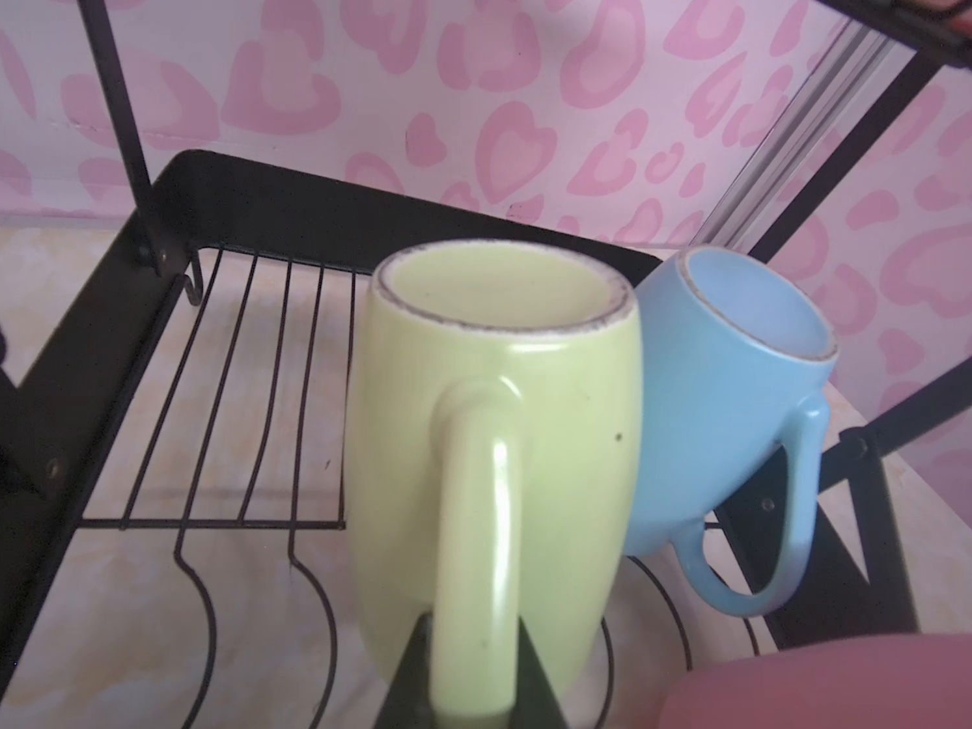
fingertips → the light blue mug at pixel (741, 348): 108 millimeters
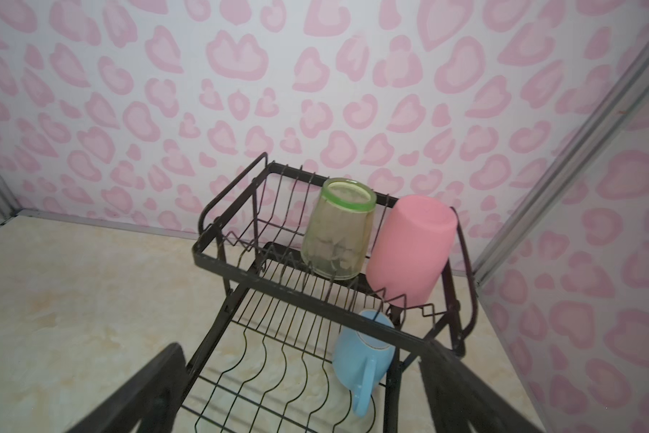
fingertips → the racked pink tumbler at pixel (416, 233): 182 millimeters
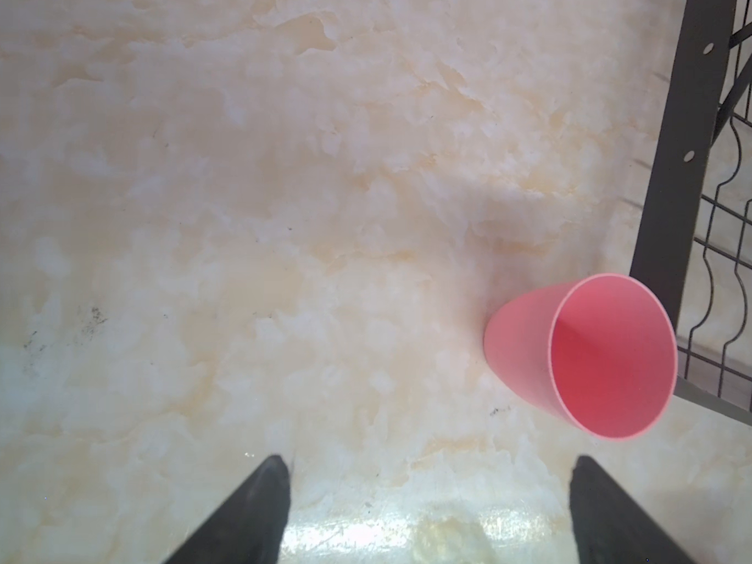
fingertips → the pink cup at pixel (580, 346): 192 millimeters
